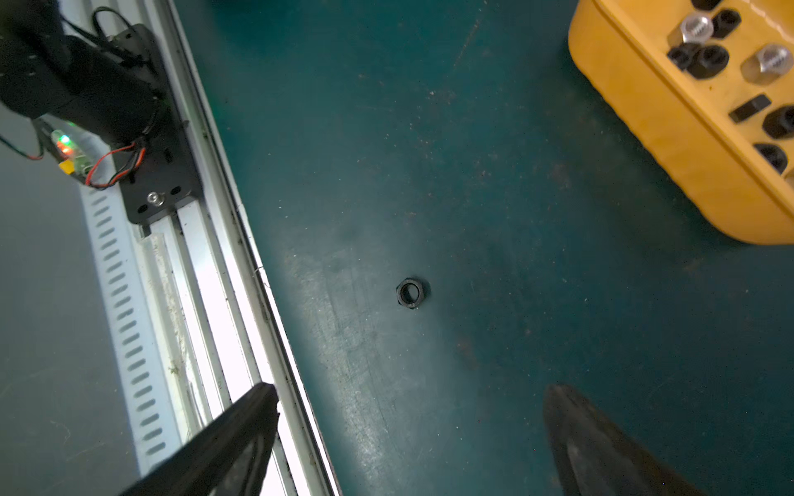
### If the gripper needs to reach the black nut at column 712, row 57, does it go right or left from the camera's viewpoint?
right

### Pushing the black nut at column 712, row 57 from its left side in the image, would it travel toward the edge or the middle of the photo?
the edge

